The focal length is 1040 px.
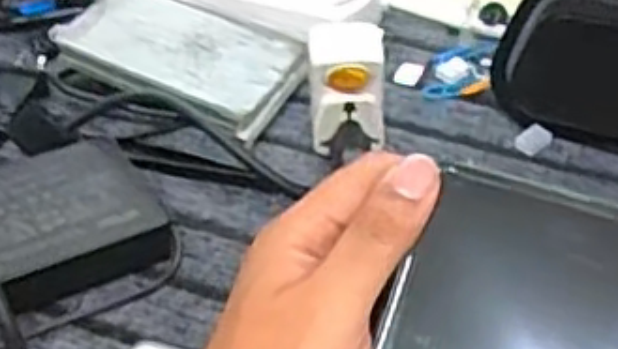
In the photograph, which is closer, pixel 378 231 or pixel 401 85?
pixel 378 231

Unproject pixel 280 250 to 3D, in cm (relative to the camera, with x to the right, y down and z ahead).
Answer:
(-0.9, 2.5, 34.9)

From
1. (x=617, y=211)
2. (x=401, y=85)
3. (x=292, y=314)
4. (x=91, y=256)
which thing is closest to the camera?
(x=292, y=314)

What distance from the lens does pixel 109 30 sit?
55.5cm

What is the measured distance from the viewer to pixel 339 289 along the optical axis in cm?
33.0

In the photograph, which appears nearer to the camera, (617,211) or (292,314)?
(292,314)

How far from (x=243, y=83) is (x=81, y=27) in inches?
3.72

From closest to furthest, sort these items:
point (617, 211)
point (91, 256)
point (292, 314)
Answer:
1. point (292, 314)
2. point (91, 256)
3. point (617, 211)

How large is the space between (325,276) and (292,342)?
0.96 inches

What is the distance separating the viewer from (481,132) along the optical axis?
53.9 centimetres

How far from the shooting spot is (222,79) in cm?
53.9

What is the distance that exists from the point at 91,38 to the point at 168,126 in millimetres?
66

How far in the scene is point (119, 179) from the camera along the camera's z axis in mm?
475

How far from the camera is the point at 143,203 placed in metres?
0.469

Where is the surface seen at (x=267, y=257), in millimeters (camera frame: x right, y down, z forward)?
(-14, 28, 350)

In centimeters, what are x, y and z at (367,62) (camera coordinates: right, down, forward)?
(2.8, -5.3, 49.7)

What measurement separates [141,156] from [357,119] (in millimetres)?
105

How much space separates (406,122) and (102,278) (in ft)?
0.602

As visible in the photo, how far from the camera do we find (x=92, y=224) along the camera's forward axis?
1.497 feet

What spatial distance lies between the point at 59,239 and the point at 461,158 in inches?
7.83

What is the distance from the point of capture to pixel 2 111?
1.767ft

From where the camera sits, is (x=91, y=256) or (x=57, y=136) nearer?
(x=91, y=256)

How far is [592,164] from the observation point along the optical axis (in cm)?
51.9
